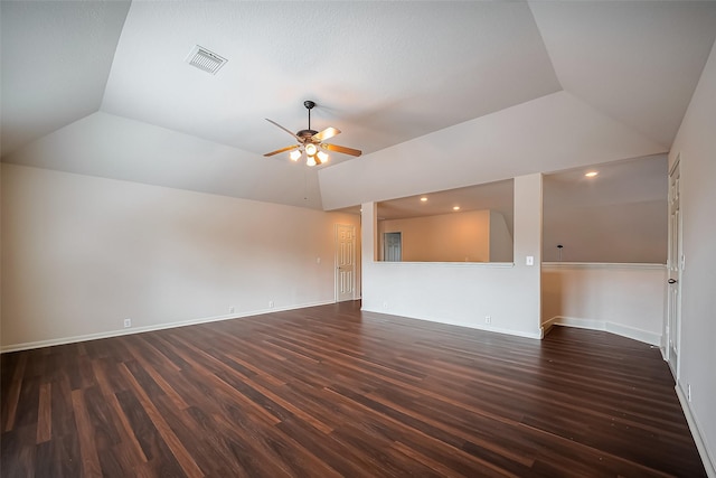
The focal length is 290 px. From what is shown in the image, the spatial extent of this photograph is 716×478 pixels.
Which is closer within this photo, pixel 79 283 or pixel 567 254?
pixel 79 283

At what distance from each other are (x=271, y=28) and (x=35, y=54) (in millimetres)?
1739

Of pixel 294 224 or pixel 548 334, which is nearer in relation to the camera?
pixel 548 334

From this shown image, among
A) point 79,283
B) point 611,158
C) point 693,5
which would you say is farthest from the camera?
point 79,283

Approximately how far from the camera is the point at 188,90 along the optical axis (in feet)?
10.4

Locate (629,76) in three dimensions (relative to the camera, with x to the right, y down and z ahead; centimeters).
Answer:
(219, -131, 236)

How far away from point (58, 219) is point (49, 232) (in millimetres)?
209

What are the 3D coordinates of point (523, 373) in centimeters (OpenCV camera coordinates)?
(179, 145, 316)

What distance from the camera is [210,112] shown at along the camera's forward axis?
370 cm

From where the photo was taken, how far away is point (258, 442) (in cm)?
204

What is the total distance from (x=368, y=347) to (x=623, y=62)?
12.8ft

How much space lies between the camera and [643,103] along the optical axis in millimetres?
2664

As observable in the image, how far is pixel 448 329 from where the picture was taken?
500 cm

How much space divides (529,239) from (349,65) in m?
3.58

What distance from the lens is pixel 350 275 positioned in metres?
8.52

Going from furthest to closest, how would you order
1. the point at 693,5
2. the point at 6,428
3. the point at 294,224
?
the point at 294,224
the point at 6,428
the point at 693,5

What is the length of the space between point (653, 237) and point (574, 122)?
16.1 ft

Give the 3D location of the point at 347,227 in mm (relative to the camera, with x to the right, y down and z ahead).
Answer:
(-307, -323, 8445)

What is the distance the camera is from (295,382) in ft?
9.82

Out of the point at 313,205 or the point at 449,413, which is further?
the point at 313,205

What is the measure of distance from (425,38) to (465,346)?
369cm

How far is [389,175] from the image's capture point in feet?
18.1

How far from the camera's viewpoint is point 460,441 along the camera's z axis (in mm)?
2020
